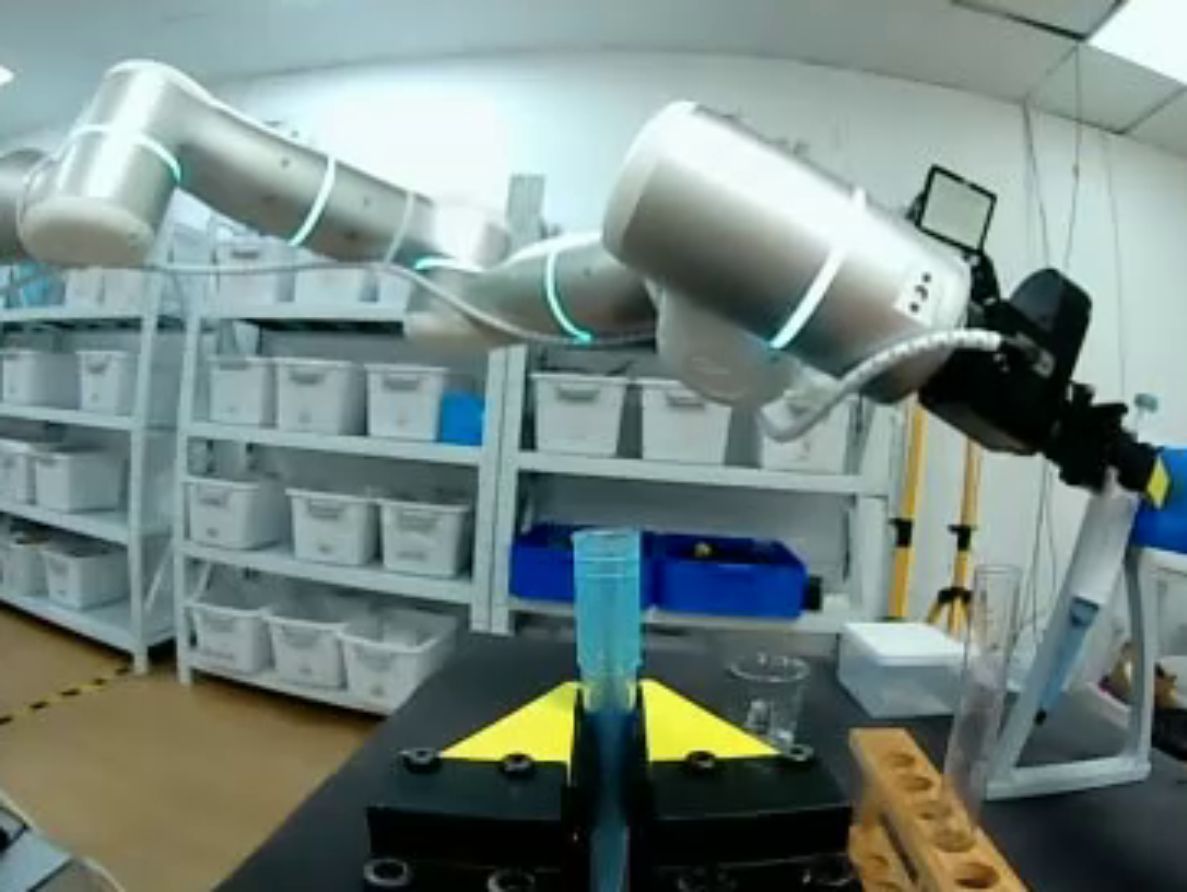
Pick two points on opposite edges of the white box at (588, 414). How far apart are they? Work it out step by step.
True size: about 25.1 cm
Edge pixels: (536, 414), (621, 414)
Size in the image = 621 - 536 = 85 px
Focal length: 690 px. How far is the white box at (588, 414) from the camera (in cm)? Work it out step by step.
Depth = focal length * true size / size in the image = 690 * 25.1 / 85 = 203.8 cm
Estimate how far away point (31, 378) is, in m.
2.185
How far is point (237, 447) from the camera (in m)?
2.613
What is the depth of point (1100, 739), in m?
0.482
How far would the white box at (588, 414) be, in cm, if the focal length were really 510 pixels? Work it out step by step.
Depth = focal length * true size / size in the image = 510 * 25.1 / 85 = 150.6 cm
